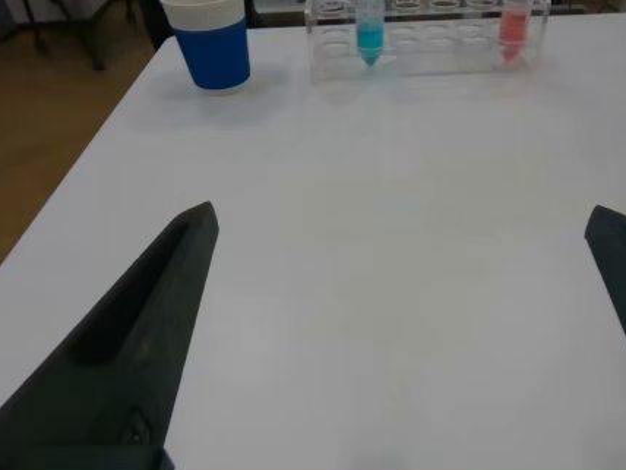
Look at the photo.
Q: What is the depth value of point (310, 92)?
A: approx. 486 mm
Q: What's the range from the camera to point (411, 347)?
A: approx. 258 mm
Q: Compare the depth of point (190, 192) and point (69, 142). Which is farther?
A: point (69, 142)
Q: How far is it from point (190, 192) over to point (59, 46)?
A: approx. 2814 mm
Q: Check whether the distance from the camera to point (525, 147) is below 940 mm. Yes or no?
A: yes
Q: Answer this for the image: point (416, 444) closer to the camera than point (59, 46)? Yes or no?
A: yes
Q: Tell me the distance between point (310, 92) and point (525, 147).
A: approx. 220 mm
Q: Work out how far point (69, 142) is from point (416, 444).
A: approx. 2004 mm
